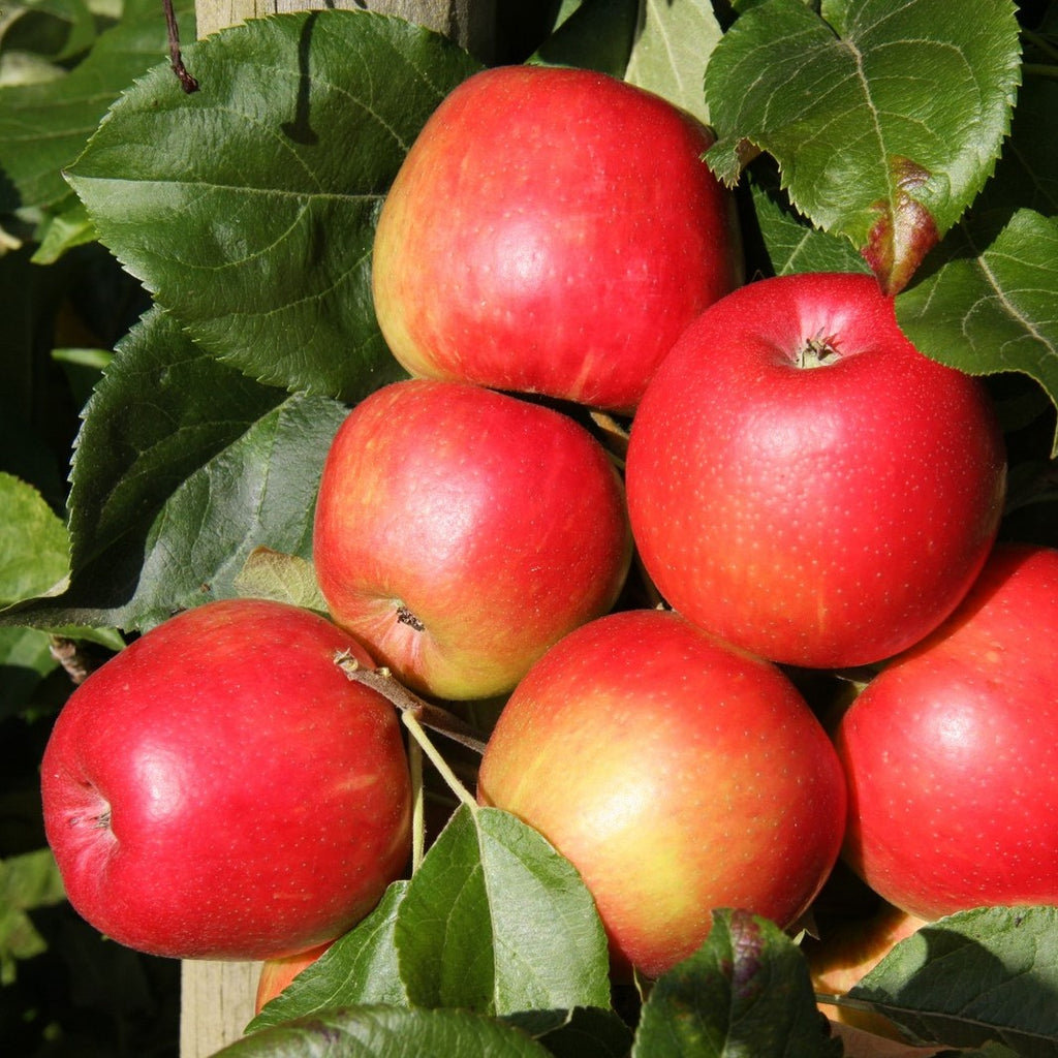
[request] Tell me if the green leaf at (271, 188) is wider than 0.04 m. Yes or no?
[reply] yes
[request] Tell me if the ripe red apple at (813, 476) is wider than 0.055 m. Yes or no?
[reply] yes
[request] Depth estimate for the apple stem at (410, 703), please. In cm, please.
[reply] 36.3 cm
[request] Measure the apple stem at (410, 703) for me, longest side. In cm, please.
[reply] 3.5 cm
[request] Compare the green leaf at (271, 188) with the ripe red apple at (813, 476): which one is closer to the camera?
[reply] the ripe red apple
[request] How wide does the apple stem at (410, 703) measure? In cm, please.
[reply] 0.5 cm
